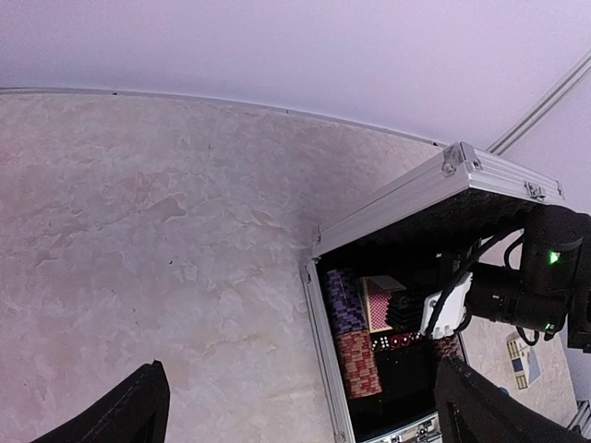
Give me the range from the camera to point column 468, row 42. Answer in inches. 18.5 in
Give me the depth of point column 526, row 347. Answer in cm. 45.1 cm
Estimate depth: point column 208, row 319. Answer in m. 0.303 m
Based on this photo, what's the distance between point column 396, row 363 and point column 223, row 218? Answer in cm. 26.9 cm
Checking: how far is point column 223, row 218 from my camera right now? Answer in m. 0.369 m
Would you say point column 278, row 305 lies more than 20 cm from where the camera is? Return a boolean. true
